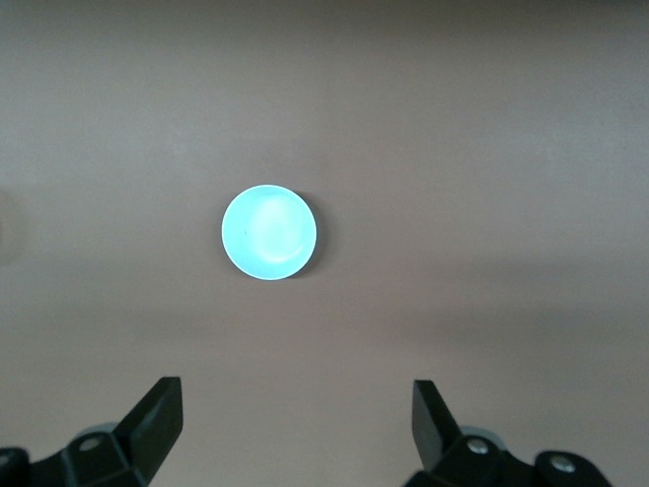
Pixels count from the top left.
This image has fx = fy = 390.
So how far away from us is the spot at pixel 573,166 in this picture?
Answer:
~496 millimeters
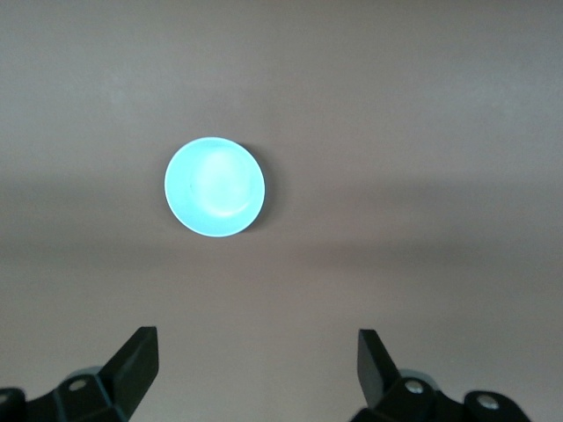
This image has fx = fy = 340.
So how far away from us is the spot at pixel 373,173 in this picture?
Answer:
~437 millimeters
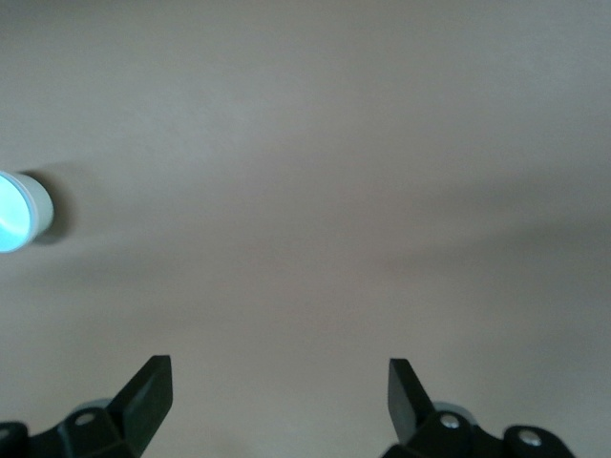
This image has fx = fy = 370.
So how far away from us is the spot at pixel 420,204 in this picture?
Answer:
~512 millimeters
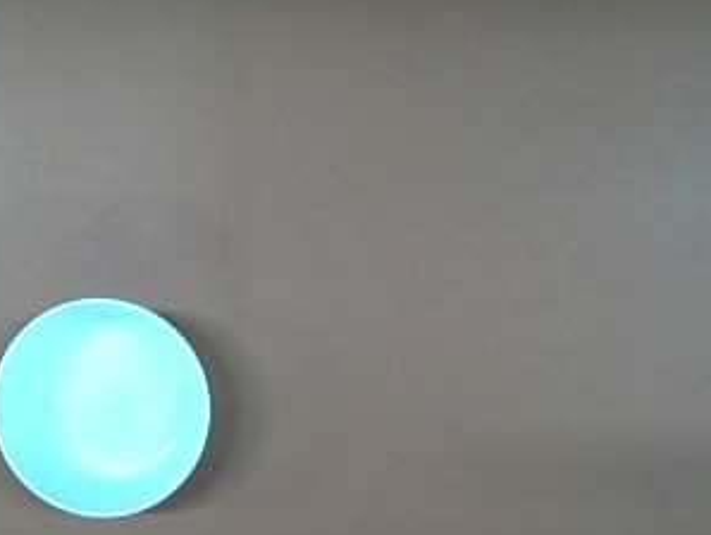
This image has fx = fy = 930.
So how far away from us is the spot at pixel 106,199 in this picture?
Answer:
~531 millimeters
